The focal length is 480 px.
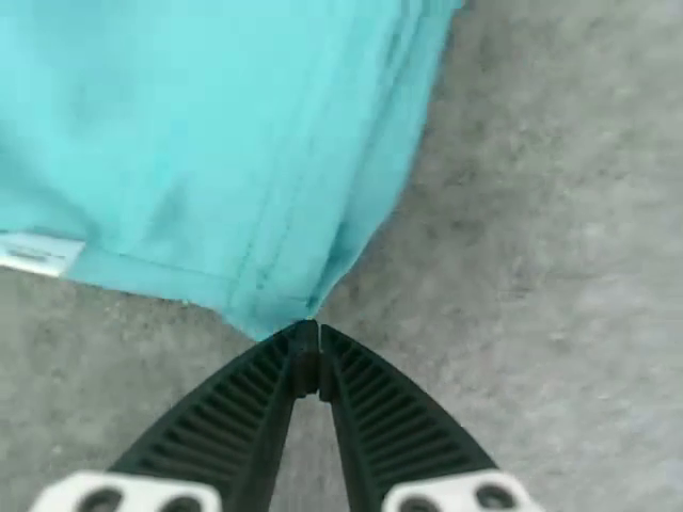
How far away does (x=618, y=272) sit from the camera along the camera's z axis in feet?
0.581

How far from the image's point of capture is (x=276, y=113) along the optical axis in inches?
5.22

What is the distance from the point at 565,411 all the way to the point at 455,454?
116 mm

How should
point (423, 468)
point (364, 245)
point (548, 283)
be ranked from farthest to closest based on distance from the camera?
1. point (548, 283)
2. point (364, 245)
3. point (423, 468)

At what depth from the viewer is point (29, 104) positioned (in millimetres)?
125

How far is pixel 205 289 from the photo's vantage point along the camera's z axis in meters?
0.132

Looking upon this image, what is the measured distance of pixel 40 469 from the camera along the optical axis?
0.464ft

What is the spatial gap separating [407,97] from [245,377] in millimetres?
91

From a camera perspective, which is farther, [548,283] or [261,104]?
[548,283]

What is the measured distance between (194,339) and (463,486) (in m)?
0.097

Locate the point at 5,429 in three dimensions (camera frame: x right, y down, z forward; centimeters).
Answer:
(-9.9, 5.0, 13.8)

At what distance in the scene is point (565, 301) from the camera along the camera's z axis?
17.4 centimetres

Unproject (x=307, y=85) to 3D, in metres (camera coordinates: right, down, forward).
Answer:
(-0.012, -0.047, 0.132)

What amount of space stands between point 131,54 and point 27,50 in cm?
2.6

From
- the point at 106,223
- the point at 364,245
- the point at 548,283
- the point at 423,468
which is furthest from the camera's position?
the point at 548,283

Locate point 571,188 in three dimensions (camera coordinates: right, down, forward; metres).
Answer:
(0.076, -0.024, 0.167)

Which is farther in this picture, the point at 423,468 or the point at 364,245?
the point at 364,245

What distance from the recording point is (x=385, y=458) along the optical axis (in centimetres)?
8.6

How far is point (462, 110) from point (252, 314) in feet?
0.299

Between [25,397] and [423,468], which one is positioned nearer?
[423,468]

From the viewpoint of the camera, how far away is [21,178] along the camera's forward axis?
5.02 inches

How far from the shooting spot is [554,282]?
172mm

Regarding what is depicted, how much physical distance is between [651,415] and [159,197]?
19.8 cm
